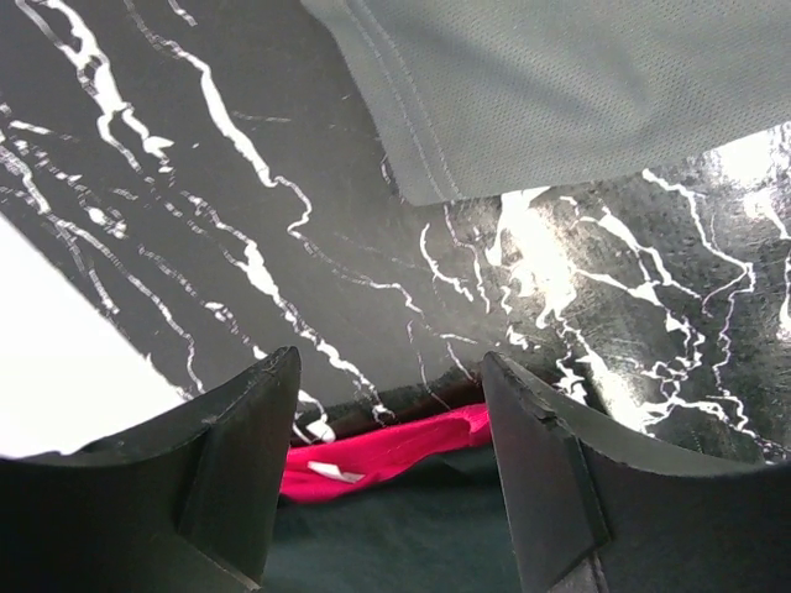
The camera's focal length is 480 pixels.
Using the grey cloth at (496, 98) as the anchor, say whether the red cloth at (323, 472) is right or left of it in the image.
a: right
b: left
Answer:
b
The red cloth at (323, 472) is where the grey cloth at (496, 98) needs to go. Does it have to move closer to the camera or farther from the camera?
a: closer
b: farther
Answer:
b
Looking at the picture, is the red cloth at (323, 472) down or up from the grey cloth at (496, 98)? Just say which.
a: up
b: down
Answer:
b
